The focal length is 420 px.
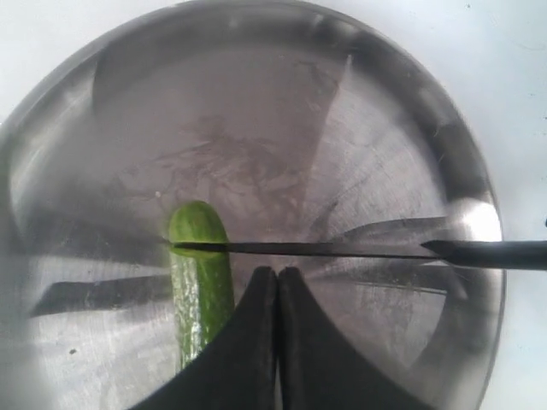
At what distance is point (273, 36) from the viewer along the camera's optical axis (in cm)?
21.2

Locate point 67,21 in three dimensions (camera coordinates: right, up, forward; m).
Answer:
(-0.086, 0.069, 0.177)

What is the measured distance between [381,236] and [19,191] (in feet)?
0.562

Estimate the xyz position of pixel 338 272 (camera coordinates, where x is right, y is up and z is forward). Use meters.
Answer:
(0.034, -0.044, 0.217)

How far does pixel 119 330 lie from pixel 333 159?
129 mm

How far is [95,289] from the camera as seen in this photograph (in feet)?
0.566

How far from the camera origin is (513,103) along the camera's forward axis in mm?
275

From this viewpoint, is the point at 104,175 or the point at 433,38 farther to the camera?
the point at 433,38

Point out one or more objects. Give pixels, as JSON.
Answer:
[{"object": "vegetable", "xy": [202, 283]}, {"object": "knife", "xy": [325, 249]}]

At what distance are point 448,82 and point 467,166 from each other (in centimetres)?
5.2

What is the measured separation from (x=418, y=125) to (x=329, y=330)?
0.189 metres

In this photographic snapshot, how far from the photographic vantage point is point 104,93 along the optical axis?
181 mm

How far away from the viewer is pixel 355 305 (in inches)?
8.62

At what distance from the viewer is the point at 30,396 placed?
156 mm

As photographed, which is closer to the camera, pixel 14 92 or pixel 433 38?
pixel 14 92

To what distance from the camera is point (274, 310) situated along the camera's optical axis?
9.1 cm

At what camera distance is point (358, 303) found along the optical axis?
22.0 centimetres
